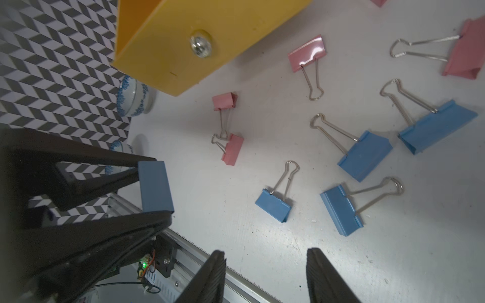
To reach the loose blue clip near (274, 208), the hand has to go right.
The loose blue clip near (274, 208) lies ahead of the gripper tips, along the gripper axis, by 12.0 cm.
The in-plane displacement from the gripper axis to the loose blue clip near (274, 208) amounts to 2.6 cm right and 7.7 cm down.
